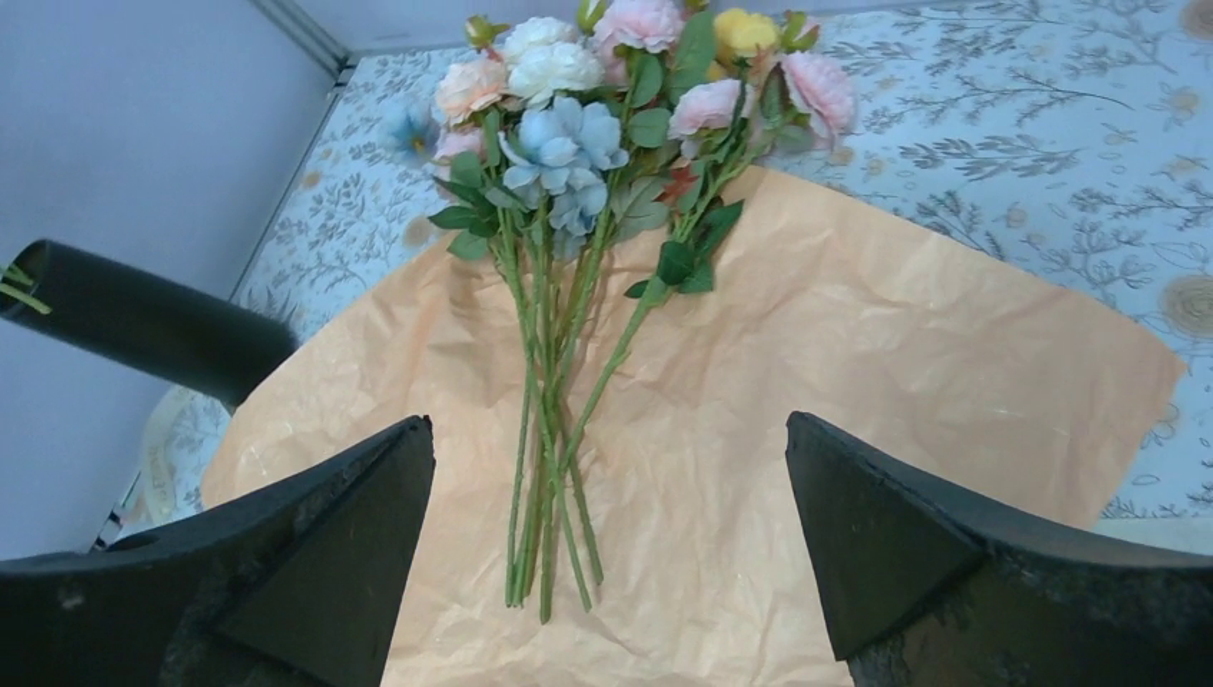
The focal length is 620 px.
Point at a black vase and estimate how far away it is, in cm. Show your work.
Pixel: (128, 315)
Endpoints: (130, 366), (164, 279)
Apparent size = √((164 - 130)² + (366 - 279)²) = 93 px
Real size ≈ 8.2 cm
Distance = focal length · real size / apparent size = 620 · 8.2 / 93 = 54.7 cm
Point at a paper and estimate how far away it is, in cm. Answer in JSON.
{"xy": [866, 325], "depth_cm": 37.1}
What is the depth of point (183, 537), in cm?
7.6
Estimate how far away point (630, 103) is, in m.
0.487
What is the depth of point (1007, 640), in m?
0.065
